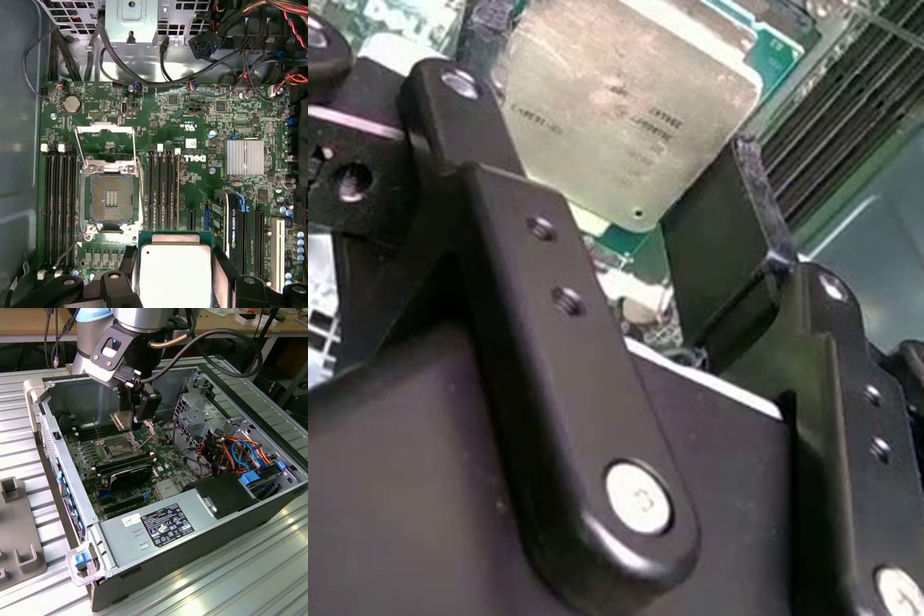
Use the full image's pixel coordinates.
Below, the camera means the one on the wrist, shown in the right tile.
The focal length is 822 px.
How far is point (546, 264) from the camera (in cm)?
8.6
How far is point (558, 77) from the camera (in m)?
0.14
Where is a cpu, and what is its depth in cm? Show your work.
Pixel: (622, 98)
Opposite edges: (521, 17), (721, 146)
Size in the image = sqrt((721 - 521)^2 + (146 - 17)^2) = 238 px
True size ≈ 4.3 cm
Depth = focal length * true size / size in the image = 822 * 4.3 / 238 = 14.9 cm
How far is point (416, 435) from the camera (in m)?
0.07
